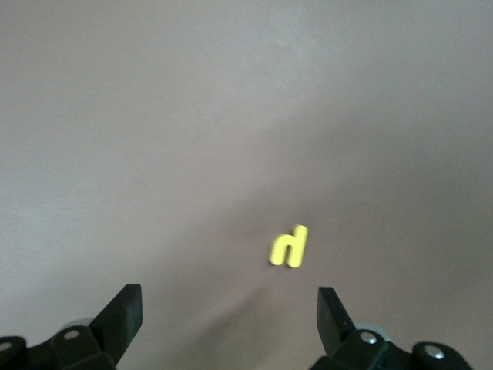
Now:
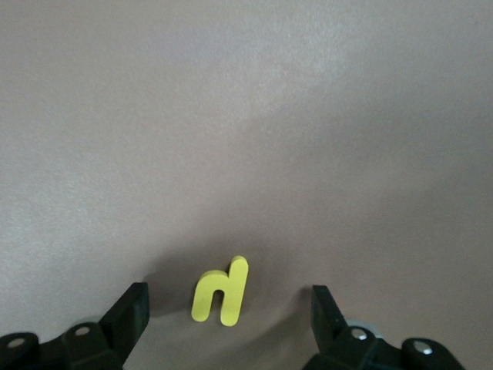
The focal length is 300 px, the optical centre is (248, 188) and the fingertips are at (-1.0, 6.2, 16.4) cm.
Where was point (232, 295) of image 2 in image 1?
[298, 248]
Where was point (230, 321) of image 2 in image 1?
[296, 264]
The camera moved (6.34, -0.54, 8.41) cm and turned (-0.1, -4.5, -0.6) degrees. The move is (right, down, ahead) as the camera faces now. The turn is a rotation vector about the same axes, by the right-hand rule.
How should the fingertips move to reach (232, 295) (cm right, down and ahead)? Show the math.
Same point in image 1: (298, 248)
Lens distortion: small
Without the rotation = (298, 248) rotated by (0.1, 4.5, 0.6) degrees = (322, 249)
Parallax in x = 322 − 232 = 90 px
Pixels from centre = 322 − 248 = 74 px
Depth = (focal length × move right − pixels from centre × move ahead) / parallax = (300 × 6.34 − 74 × 8.41) / 90 = (1902 − 622.34) / 90 = 1279.66 / 90 = 14.2 cm
Right of the camera = (x − centre x) × depth / focal length = (232 − 248) × 14.2 / 300 = -0.8 cm
Down from the camera = (y − centre y) × depth / focal length = (295 − 188) × 14.2 / 300 = 5.1 cm
Offset = (right, down, depth) − fingertips = (-0.8, 5.1, 14.2) − (-1.0, 6.2, 16.4) = (0.2, -1.1, -2.2) cm
Would closing now pinch that exact spot? maybe
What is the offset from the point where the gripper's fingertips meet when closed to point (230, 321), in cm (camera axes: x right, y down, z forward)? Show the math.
Same point in image 1: (296, 264)
Lens distortion: small
Without the rotation = (296, 264) rotated by (0.1, 4.5, 0.6) degrees = (320, 265)
Parallax in x = 320 − 230 = 90 px
Pixels from centre = 320 − 248 = 72 px
Depth = (focal length × move right − pixels from centre × move ahead) / parallax = (300 × 6.34 − 72 × 8.41) / 90 = (1902 − 605.52) / 90 = 1296.48 / 90 = 14.4 cm
Right of the camera = (x − centre x) × depth / focal length = (230 − 248) × 14.4 / 300 = -0.9 cm
Down from the camera = (y − centre y) × depth / focal length = (321 − 188) × 14.4 / 300 = 6.4 cm
Offset = (right, down, depth) − fingertips = (-0.9, 6.4, 14.4) − (-1.0, 6.2, 16.4) = (0.1, 0.2, -2.0) cm
Would closing now pinch that exact spot? yes
